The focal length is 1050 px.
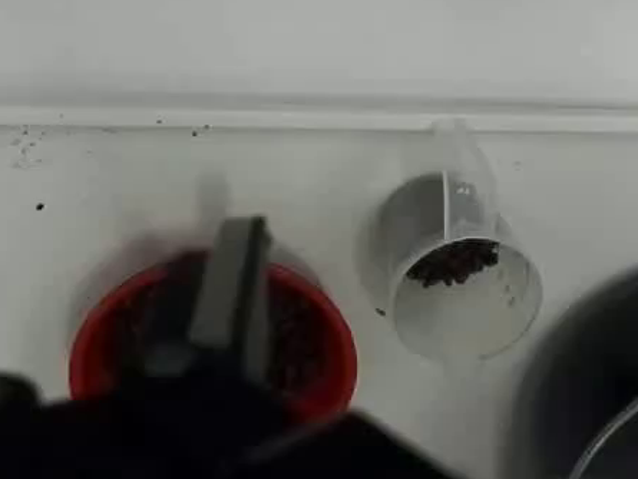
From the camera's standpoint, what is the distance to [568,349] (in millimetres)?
676

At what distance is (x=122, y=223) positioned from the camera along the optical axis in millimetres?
615

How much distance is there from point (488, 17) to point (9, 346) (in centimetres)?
34.7

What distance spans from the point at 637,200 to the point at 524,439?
19.0 cm

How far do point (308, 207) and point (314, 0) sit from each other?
0.413 ft

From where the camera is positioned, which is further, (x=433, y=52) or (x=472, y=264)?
(x=472, y=264)

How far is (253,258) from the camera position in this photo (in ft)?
0.46

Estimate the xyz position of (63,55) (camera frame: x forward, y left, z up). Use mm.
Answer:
(564, 137, 100)

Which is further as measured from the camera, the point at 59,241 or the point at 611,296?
the point at 611,296

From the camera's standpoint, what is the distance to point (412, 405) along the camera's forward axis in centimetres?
70.3

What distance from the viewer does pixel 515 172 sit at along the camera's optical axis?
618 millimetres

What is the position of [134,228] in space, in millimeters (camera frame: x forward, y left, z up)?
(618, 107, 7)

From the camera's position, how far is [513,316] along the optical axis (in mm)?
602

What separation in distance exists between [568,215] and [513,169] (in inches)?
1.95

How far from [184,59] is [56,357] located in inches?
8.33

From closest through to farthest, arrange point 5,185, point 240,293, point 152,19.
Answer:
point 240,293, point 152,19, point 5,185

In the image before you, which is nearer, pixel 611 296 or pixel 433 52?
pixel 433 52

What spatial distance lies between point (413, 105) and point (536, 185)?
9.4 centimetres

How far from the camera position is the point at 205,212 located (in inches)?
24.26

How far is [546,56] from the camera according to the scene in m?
0.58

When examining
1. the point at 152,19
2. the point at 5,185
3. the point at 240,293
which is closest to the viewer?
the point at 240,293

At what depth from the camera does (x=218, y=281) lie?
0.446 ft

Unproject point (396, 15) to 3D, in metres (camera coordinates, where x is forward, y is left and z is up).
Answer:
(0.564, -0.042, 0.123)
